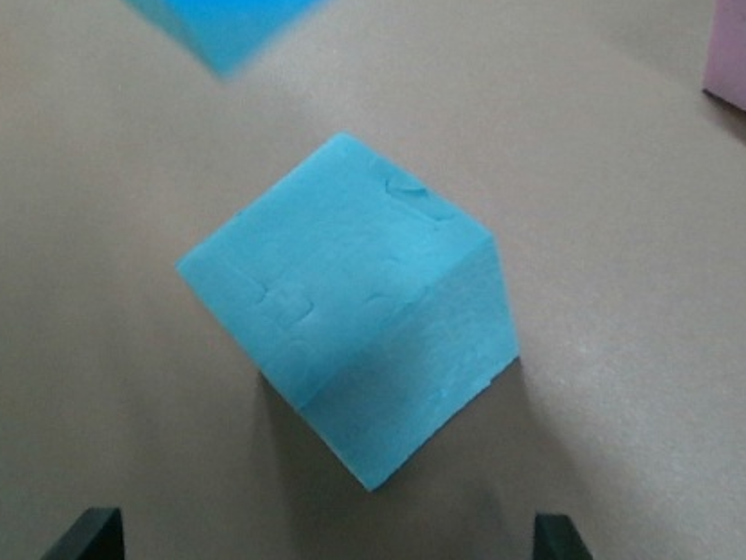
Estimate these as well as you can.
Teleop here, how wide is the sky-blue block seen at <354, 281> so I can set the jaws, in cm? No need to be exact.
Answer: 8
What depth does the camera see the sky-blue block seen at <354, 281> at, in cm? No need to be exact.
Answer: 16
